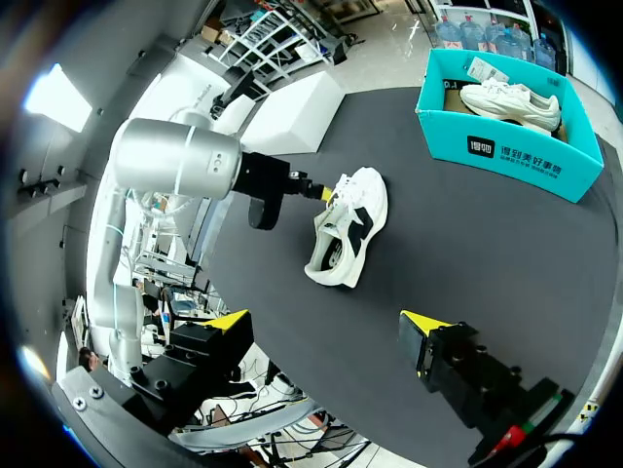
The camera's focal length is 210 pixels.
- What's the distance between the surface at <397, 101> and the surface at <448, 283> in millimetres?
- 552 mm
- At what distance from the camera does the surface at <211, 264> appear in millimetres?
- 936 mm
- From the camera, how far is the surface at <397, 101> in millimetres?
- 515 mm
- Can you measure the surface at <477, 245> to the surface at <364, 304> in millimetres?
- 272 mm
- Which is more close to camera, the surface at <352, 308> or the surface at <477, 245>?
- the surface at <477, 245>
- Is the surface at <364, 304> farther from the camera than the surface at <448, 283>?
- yes
